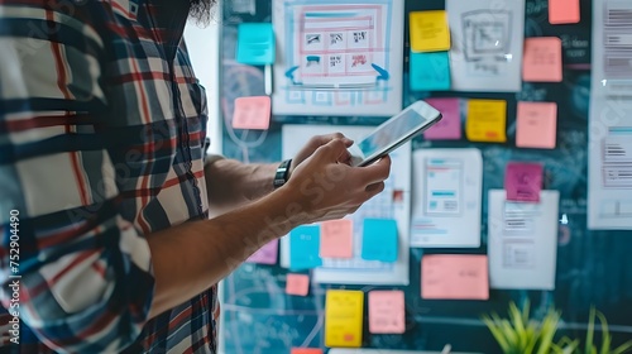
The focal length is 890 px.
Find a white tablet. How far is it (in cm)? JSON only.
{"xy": [395, 133], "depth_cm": 127.8}
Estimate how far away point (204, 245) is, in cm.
99.1
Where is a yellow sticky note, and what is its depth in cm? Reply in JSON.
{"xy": [344, 317], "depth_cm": 160.9}
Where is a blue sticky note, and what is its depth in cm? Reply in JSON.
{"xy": [379, 239], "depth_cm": 159.7}
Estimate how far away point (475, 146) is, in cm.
157.1
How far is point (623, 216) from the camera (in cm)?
155.6
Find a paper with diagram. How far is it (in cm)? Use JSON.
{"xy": [364, 214], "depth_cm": 160.1}
